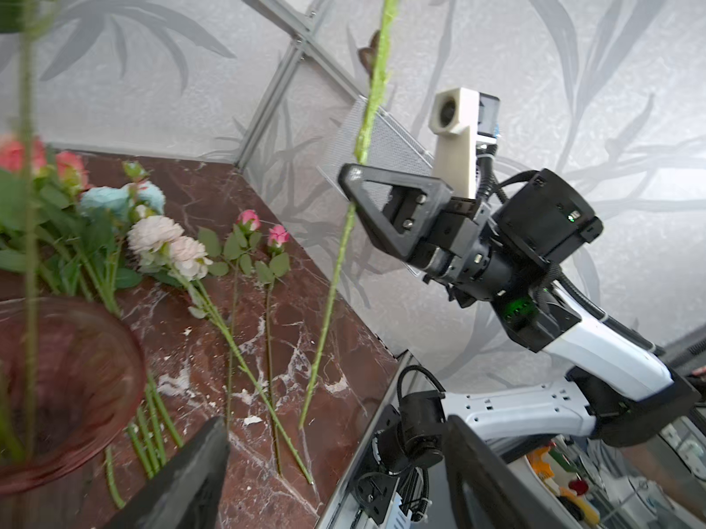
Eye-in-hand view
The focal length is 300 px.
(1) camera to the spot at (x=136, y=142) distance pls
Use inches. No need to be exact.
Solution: ~25 inches
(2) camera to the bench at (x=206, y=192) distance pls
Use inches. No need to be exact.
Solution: ~27 inches
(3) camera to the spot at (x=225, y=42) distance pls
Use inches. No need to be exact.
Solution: ~25 inches
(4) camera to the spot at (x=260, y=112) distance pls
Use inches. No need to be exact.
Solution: ~33 inches
